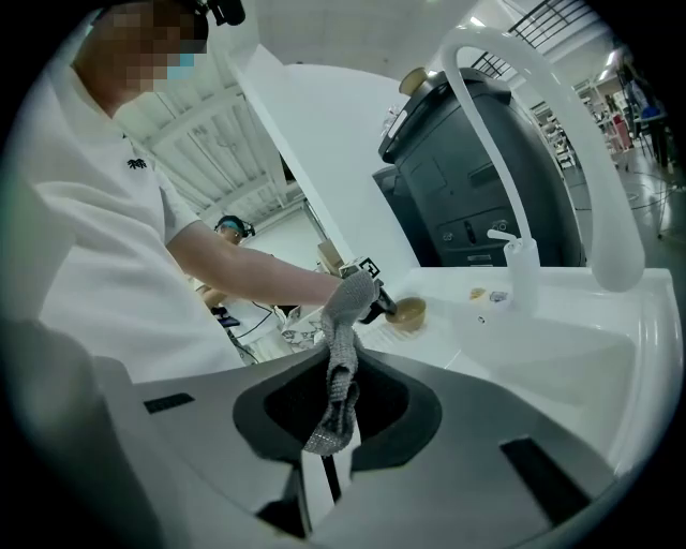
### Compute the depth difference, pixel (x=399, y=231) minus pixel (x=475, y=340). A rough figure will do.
0.34 m

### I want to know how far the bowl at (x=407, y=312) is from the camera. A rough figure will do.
0.43 m

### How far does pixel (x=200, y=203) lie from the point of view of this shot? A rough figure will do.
2.03 m

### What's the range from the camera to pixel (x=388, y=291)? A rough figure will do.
0.61 m

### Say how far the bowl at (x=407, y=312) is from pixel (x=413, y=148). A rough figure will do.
0.60 m

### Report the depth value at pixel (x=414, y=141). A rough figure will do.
0.48 m

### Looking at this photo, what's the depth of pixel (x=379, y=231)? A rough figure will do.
0.61 m

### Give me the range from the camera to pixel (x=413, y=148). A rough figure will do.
0.51 m

